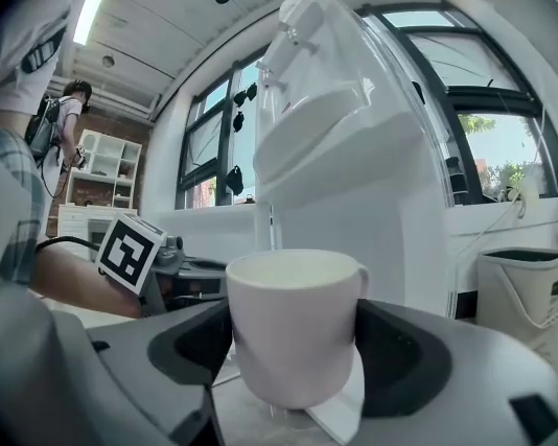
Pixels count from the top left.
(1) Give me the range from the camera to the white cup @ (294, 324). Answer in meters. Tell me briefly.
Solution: Roughly 0.055 m.
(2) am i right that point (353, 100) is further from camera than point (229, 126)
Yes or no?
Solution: no
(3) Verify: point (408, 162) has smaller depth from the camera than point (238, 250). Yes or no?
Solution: yes
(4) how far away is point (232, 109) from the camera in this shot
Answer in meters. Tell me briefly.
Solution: It's roughly 1.470 m from the lens.
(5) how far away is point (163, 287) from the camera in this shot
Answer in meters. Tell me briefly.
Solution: About 0.145 m.
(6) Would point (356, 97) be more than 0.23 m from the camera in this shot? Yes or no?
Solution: no
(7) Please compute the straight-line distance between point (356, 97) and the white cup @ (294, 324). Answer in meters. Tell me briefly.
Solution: About 0.172 m.
